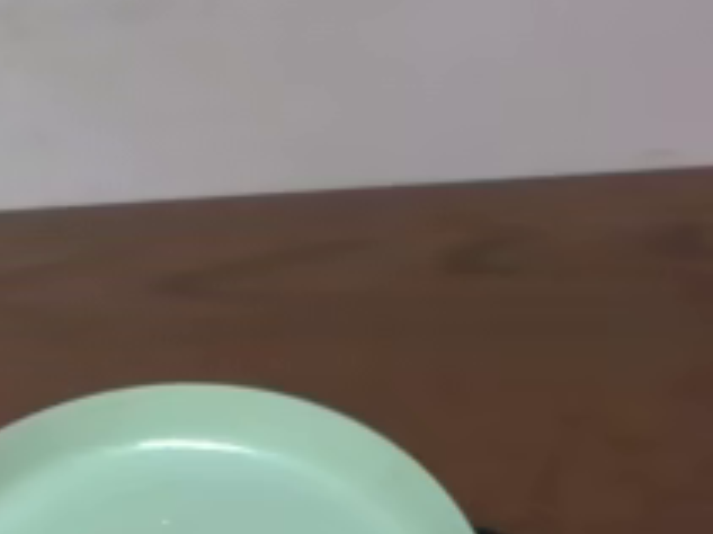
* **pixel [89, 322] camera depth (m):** 0.506
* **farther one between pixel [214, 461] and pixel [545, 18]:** pixel [545, 18]
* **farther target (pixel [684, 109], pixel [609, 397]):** pixel [684, 109]
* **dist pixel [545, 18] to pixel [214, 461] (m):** 0.342
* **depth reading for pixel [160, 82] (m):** 0.592
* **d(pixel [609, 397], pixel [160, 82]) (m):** 0.286
